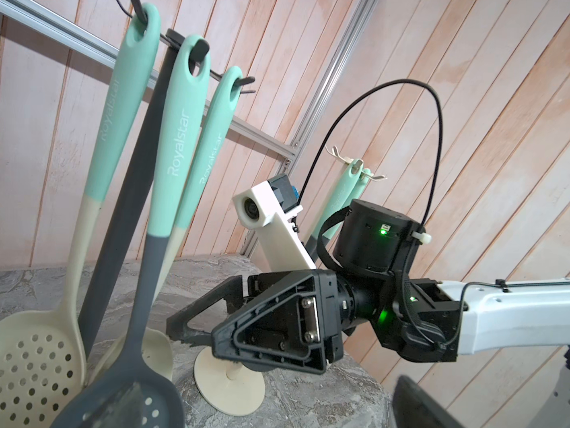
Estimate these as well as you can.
Q: Teleop here, how wide is the mint-green handle at x=188, y=88 so I can set the jaws?
A: 20 mm.
